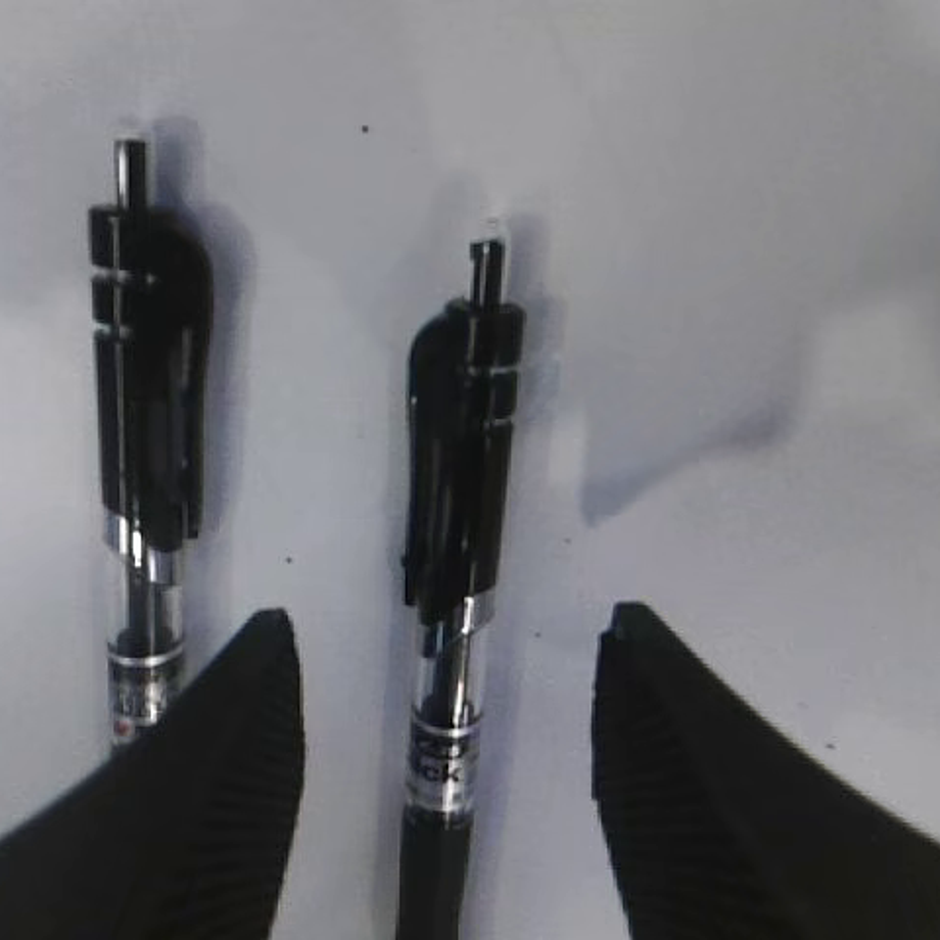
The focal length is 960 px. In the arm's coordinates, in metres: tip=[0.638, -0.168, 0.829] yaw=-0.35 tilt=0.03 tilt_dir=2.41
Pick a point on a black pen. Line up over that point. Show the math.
Black pen: at (463, 357)
Spot straight below the gripper: (444, 541)
Offset right in the picture ≈ 0.003 m
Offset up in the picture ≈ 0.028 m
Picture right, in the arm's axes = (cos(yaw), sin(yaw)) = (cos(-0.35), sin(-0.35)) = (0.939, -0.343)
Picture up, in the arm's axes = (-sin(yaw), cos(yaw)) = (0.343, 0.939)
Move = offset right * picture right + offset up * picture up = 0.003 * (0.939, -0.343) + 0.028 * (0.343, 0.939) = (0.012, 0.025) m
New position = tip + move = (0.638, -0.168) + (0.012, 0.025) = (0.650, -0.143) m
Length of the move = sqrt(0.012^2 + 0.025^2) = 0.028 m
Lined up to begin with (within 0.02 m)? 0.028 >= 0.02, so no
